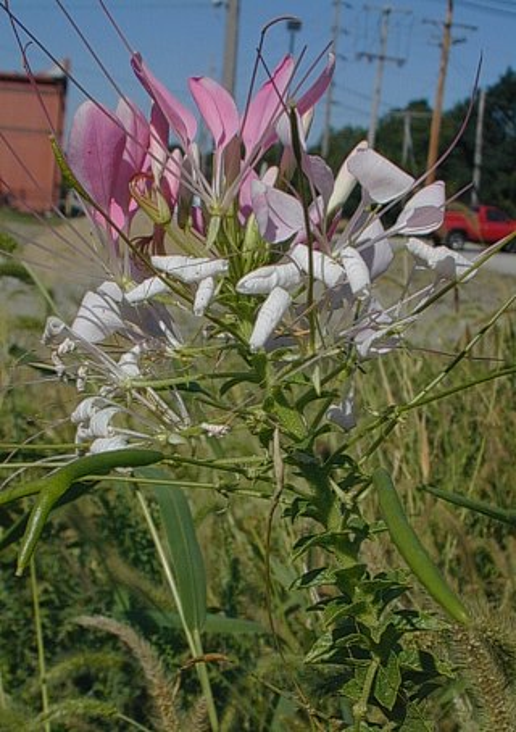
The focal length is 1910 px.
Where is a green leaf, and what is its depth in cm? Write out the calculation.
Location: (181, 549)
Edges: (158, 468), (202, 628)
Apparent size = sqrt((202 - 158)^2 + (628 - 468)^2) = 166 px
Real size ≈ 8.4 cm
Distance from the camera = focal length * real size / apparent size = 1910 * 8.4 / 166 = 96.7 cm
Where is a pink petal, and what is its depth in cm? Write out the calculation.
Location: (95, 152)
Edges: (91, 102), (104, 210)
Apparent size = sqrt((104 - 91)^2 + (210 - 102)^2) = 109 px
Real size ≈ 4.0 cm
Distance from the camera = focal length * real size / apparent size = 1910 * 4.0 / 109 = 70.1 cm
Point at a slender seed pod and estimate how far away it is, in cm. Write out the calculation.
Location: (415, 549)
Edges: (373, 473), (463, 624)
Apparent size = sqrt((463 - 373)^2 + (624 - 473)^2) = 176 px
Real size ≈ 5.4 cm
Distance from the camera = focal length * real size / apparent size = 1910 * 5.4 / 176 = 58.6 cm
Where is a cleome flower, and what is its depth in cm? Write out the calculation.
Location: (231, 250)
Edges: (47, 344), (395, 166)
Apparent size = sqrt((395 - 47)^2 + (344 - 166)^2) = 391 px
Real size ≈ 14.4 cm
Distance from the camera = focal length * real size / apparent size = 1910 * 14.4 / 391 = 70.3 cm
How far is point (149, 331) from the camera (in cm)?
72.4
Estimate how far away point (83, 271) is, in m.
0.753
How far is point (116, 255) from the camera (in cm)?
73.1
